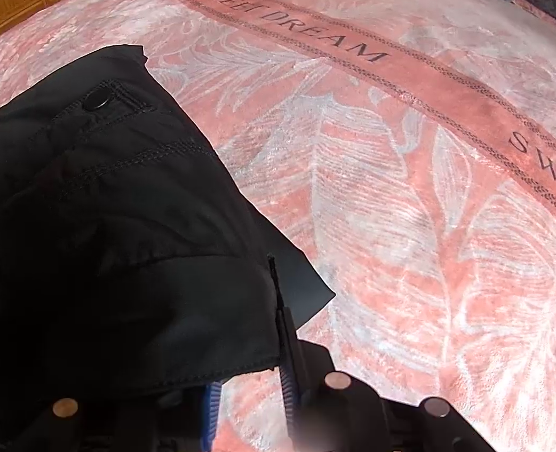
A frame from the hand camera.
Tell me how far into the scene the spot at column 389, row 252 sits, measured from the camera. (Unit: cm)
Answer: The camera is 20.5 cm from the spot at column 389, row 252.
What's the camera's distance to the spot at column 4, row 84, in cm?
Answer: Looks like 39.4 cm.
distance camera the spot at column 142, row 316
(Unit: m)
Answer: 0.076 m, roughly.
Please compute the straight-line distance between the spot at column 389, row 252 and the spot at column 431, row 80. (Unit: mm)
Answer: 252 mm
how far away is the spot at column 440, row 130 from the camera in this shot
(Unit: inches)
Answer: Around 10.8 in.
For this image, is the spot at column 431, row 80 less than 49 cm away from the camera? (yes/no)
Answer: Yes
